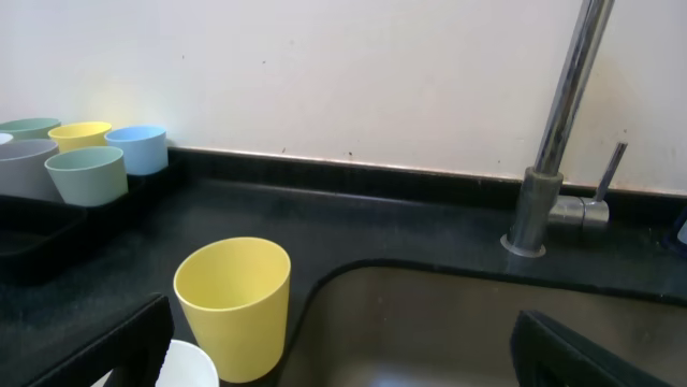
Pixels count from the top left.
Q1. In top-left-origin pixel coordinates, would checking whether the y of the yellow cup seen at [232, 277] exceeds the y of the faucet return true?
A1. Yes.

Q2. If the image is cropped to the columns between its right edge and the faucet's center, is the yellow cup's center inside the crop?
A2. No.

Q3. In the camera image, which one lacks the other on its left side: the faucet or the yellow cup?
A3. The yellow cup.

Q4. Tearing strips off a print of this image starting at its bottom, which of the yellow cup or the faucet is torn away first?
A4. The yellow cup.

